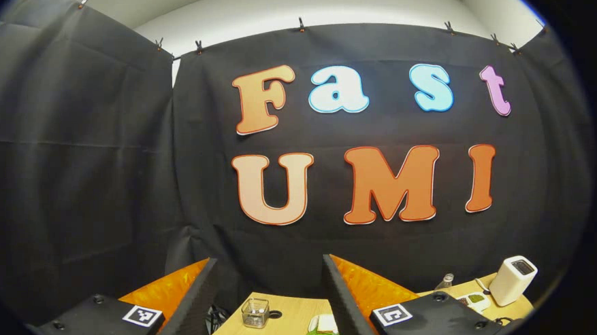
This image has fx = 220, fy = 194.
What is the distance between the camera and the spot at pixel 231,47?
36.8 inches
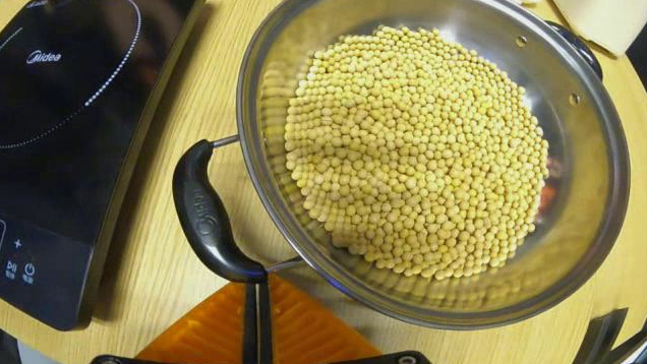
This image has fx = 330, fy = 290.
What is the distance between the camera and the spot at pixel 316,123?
8.5 inches
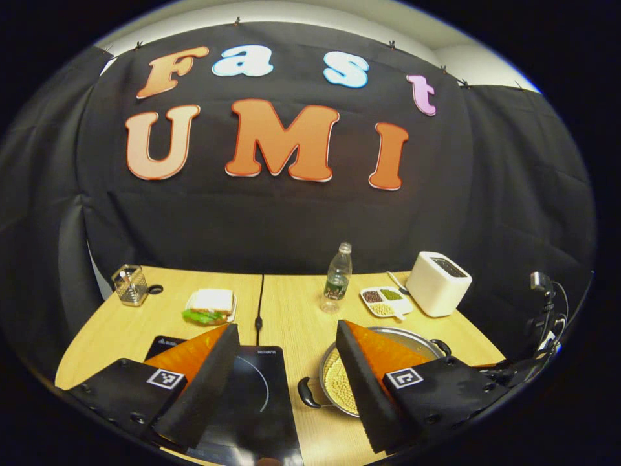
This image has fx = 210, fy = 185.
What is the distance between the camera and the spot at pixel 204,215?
26.2 inches
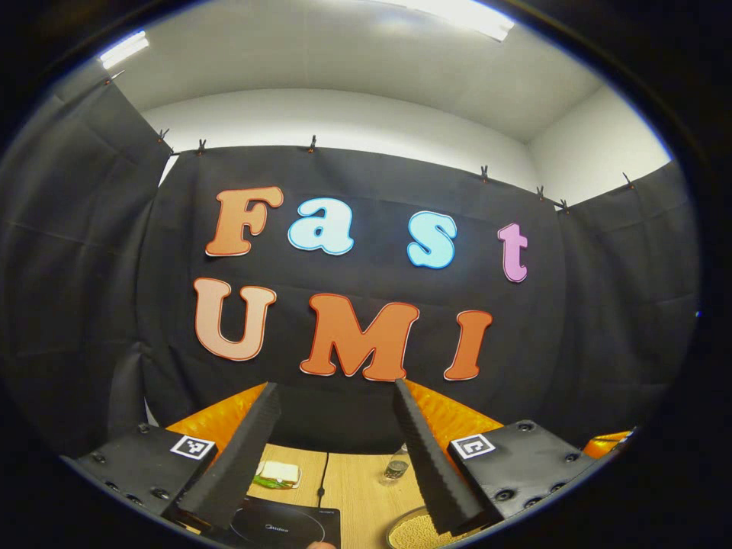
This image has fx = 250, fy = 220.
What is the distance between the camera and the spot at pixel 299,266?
31.7 inches
